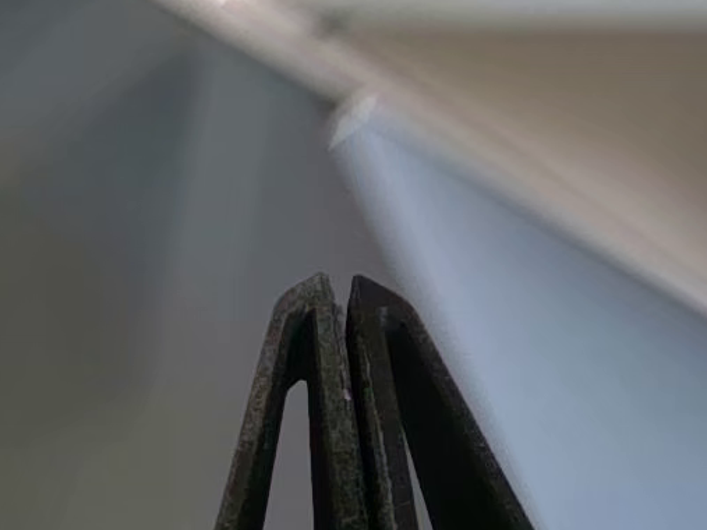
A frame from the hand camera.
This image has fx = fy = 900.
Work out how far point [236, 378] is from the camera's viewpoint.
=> About 60.2 centimeters
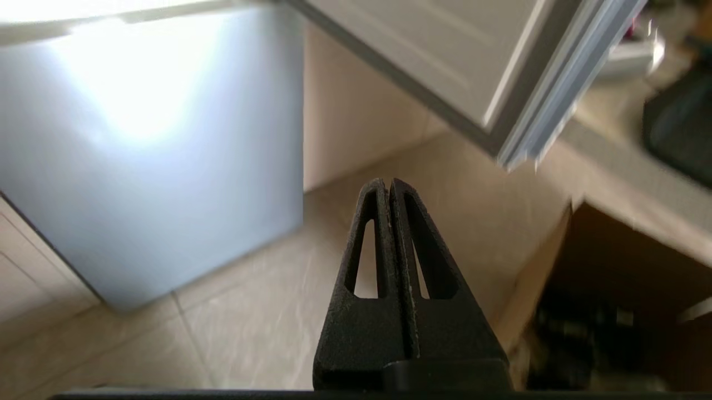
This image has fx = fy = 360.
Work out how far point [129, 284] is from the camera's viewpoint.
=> About 96.6 centimeters
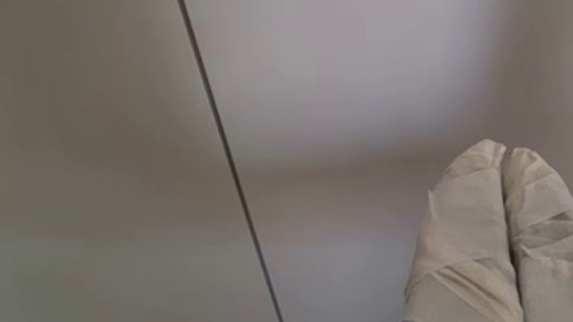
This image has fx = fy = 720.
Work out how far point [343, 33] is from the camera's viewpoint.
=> About 56.1 centimeters
